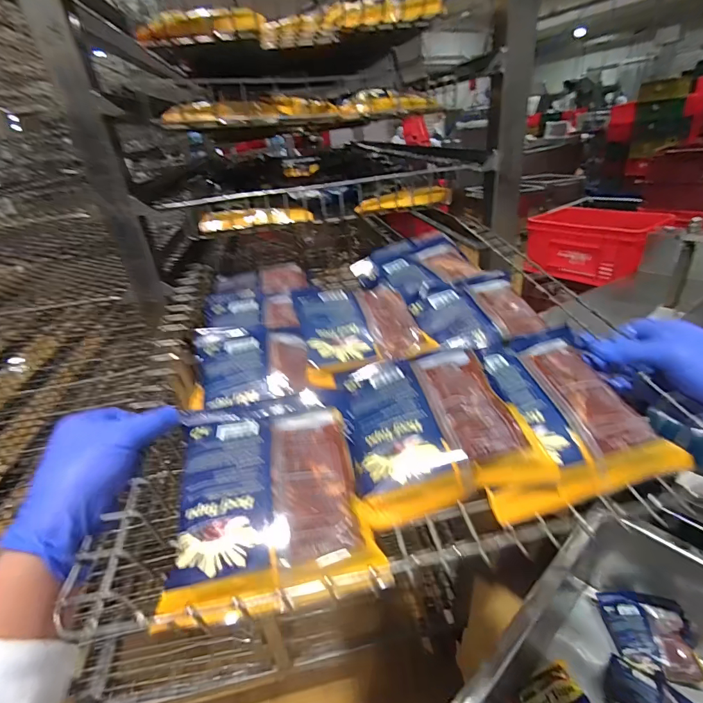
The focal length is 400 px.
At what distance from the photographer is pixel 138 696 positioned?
1.06 metres

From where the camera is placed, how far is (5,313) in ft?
2.96

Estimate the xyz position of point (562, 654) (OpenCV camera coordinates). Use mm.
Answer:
(421, 604, 792)

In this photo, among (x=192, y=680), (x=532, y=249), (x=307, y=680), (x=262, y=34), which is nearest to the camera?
(x=262, y=34)

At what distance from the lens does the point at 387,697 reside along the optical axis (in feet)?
3.97

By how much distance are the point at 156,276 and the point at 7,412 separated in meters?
0.60

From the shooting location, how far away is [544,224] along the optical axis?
2064 millimetres

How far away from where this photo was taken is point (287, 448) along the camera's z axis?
1.031 ft

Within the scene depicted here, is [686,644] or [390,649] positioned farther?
[390,649]

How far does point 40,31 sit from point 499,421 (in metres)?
0.56

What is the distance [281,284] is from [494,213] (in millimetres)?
319

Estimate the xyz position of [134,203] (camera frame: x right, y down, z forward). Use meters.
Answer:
(-0.264, -0.180, 0.483)

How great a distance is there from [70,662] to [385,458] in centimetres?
23.6

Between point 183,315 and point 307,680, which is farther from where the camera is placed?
point 307,680

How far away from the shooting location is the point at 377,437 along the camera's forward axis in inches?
12.71

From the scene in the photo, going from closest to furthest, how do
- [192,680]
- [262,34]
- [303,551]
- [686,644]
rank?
1. [303,551]
2. [262,34]
3. [686,644]
4. [192,680]

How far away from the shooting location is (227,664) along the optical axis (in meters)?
1.05

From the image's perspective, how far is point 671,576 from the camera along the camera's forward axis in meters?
0.80

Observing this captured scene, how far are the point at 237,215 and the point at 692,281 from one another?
121.7 centimetres

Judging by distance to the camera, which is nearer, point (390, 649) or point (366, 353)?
point (366, 353)

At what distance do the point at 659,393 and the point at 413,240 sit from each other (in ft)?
1.26

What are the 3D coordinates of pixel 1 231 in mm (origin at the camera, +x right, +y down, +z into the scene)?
(-762, -260, 866)

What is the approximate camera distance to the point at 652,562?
821mm
